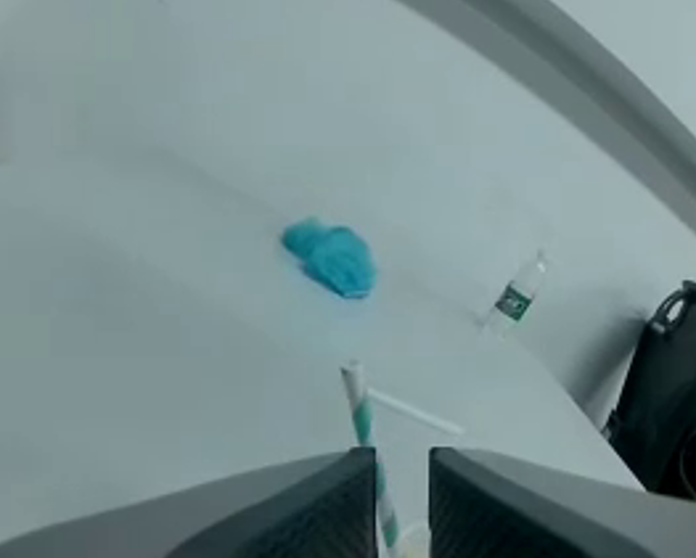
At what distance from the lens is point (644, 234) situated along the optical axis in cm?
106.4

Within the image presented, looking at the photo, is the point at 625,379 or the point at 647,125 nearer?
the point at 647,125

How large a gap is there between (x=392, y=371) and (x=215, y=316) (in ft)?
0.720

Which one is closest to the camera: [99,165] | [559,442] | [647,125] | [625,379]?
[559,442]

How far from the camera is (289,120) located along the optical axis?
0.950m

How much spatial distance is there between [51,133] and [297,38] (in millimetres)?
716

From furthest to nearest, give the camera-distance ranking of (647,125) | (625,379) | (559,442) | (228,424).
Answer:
(625,379) → (647,125) → (559,442) → (228,424)

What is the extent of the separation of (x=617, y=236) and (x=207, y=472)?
126.5 cm

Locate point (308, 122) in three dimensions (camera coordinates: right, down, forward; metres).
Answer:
(-0.103, -0.387, 0.953)

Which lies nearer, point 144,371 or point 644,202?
point 144,371

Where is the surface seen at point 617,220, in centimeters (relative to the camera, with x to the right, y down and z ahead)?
(82.3, -17.7, 104.9)

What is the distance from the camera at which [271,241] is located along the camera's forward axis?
67.4 centimetres

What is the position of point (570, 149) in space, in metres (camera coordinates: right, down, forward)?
(0.618, -0.366, 0.979)

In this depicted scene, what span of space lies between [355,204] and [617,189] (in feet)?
2.585

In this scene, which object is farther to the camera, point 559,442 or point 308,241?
point 308,241

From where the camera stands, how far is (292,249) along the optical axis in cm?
67.1

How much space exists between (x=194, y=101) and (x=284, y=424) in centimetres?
89.7

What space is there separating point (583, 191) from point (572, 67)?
0.356 m

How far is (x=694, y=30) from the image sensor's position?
71.5 centimetres

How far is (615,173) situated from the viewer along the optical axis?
1.000m

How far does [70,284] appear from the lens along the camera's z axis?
314 mm

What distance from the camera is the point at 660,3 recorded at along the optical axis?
27.54 inches

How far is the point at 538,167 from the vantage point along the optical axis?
0.996 m
